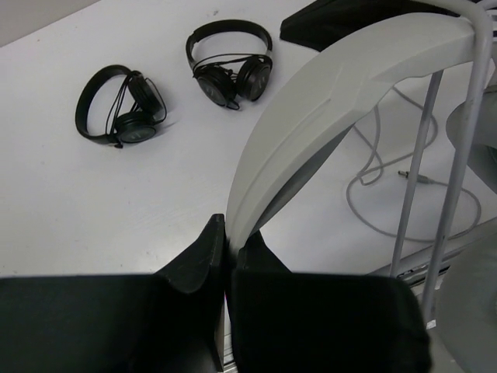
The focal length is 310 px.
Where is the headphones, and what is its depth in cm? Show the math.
Location: (220, 83)
Endpoints: (189, 64), (272, 64)
Span in pixels = 272 − 189 = 83 px
True span ≈ 14.1 cm
Distance = focal length × true span ÷ span in pixels = 310 × 14.1 ÷ 83 = 52.7 cm
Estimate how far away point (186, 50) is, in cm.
53.5
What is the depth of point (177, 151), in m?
0.550
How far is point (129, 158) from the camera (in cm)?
55.7
